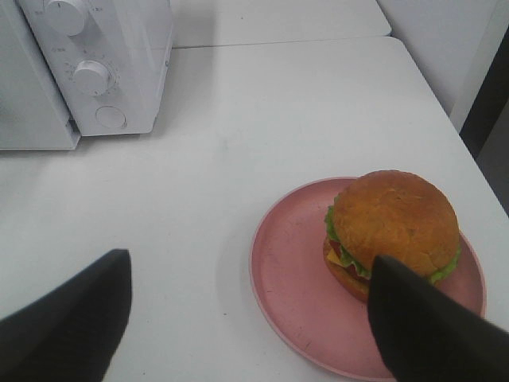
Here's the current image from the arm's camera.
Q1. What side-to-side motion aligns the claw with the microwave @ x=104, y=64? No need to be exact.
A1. 6 in to the left

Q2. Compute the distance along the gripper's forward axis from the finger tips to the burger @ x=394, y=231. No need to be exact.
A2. 6 in

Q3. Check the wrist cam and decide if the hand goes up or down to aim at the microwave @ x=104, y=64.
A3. Up

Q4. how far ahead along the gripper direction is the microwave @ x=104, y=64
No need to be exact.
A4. 14 in

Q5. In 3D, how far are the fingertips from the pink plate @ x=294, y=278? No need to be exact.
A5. 10 in

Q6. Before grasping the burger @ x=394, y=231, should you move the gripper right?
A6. Yes

